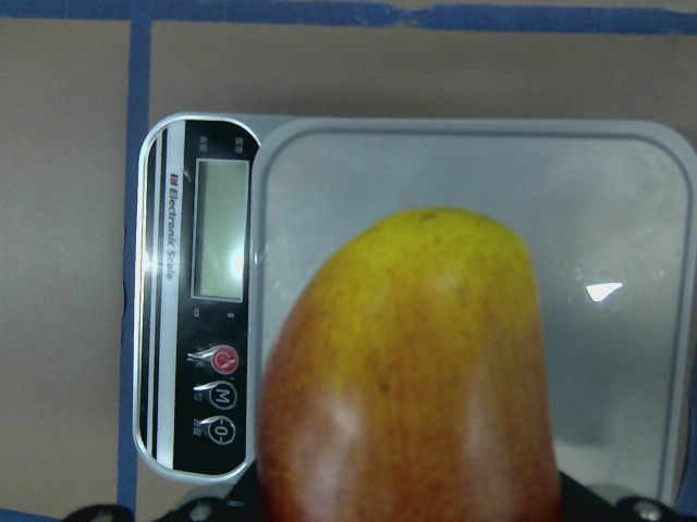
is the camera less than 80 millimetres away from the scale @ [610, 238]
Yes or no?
No
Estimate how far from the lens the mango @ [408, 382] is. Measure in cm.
Approximately 10.7 centimetres
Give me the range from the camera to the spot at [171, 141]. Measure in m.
Approximately 0.196 metres
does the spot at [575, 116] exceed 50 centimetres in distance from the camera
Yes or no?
No
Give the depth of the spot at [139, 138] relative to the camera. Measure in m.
Approximately 0.220 metres
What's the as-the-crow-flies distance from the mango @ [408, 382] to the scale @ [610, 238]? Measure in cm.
Approximately 10.0 centimetres
